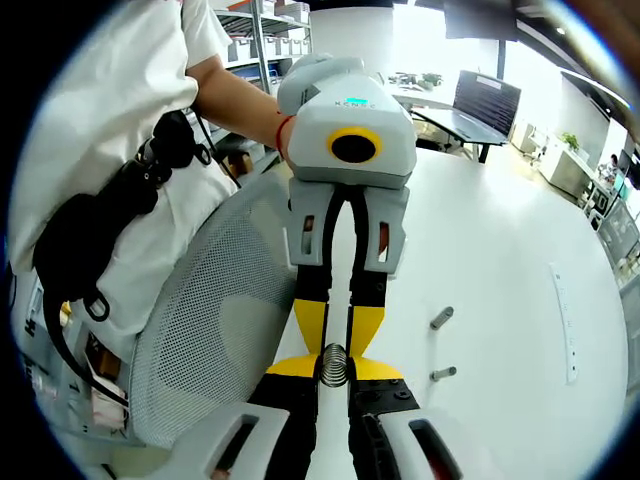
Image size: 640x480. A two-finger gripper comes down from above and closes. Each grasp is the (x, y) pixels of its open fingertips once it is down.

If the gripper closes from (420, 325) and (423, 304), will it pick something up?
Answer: No

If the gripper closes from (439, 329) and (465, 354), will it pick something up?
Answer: No

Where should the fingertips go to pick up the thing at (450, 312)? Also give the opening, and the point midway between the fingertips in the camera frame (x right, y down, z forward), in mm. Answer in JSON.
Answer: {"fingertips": [[439, 329], [442, 308]], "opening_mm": 33, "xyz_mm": [156, 88, 260]}

